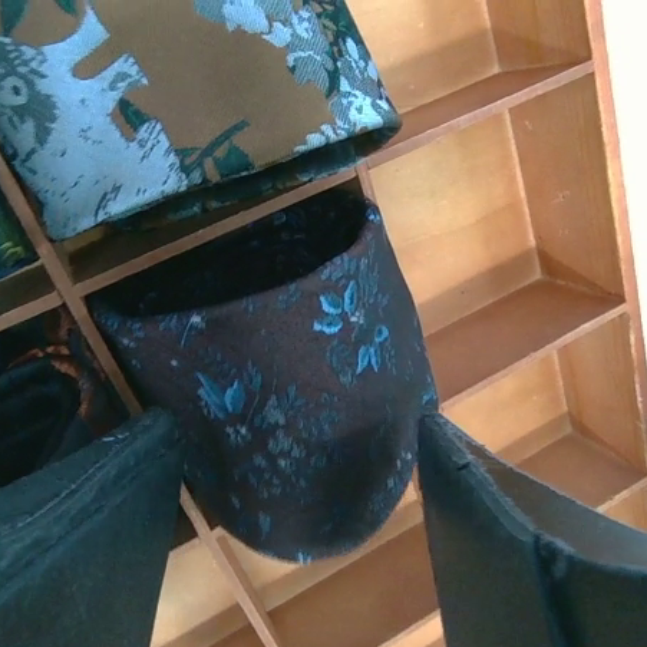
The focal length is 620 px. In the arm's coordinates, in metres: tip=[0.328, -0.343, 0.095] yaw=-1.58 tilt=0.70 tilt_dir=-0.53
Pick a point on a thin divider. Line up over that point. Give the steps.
Thin divider: at (0, 168)
Where the gripper would land: (295, 422)
Offset right in the picture ≈ -0.059 m
Offset up in the picture ≈ 0.058 m
Picture right, in the arm's axes = (cos(yaw), sin(yaw)) = (cos(-1.58), sin(-1.58)) = (-0.009, -1.000)
Picture up, in the arm's axes = (-sin(yaw), cos(yaw)) = (1.000, -0.009)
Move = offset right * picture right + offset up * picture up = -0.059 * (-0.009, -1.000) + 0.058 * (1.000, -0.009) = (0.059, 0.058) m
Target = tip + move = (0.328, -0.343) + (0.059, 0.058) = (0.387, -0.285) m
Length of the move = sqrt(0.059^2 + 0.058^2) = 0.083 m
Lined up already (within 0.02 m)? 0.083 >= 0.02, so no
